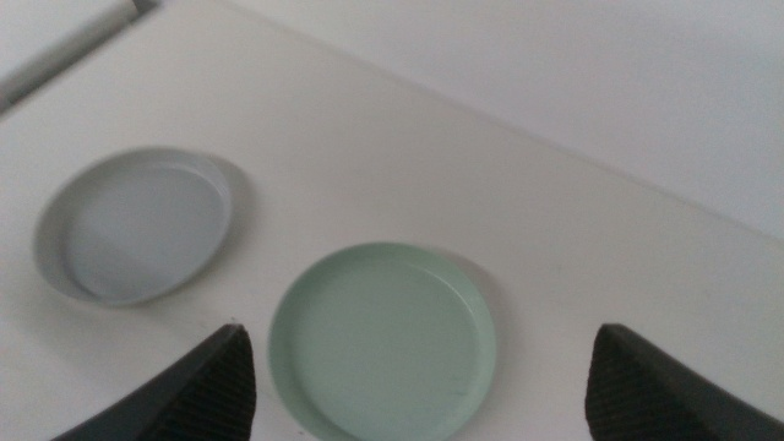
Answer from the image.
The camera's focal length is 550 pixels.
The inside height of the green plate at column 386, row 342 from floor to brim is 1.2 cm.
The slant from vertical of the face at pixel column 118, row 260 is 89 deg.
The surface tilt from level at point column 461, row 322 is 3 deg.
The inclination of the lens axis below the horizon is 55 deg.
